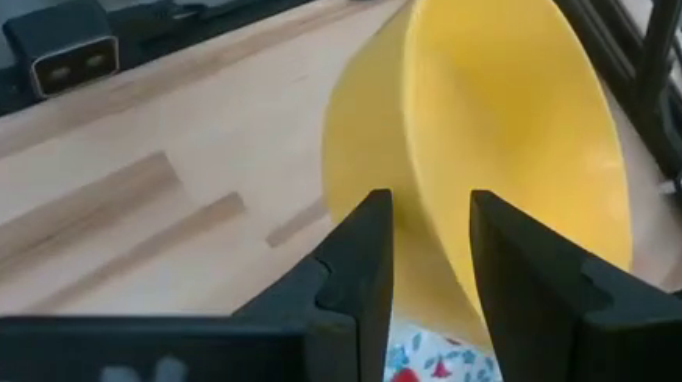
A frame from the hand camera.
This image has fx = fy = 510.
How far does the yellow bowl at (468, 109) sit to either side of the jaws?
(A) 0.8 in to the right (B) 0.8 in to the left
A
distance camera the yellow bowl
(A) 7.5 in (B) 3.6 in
A
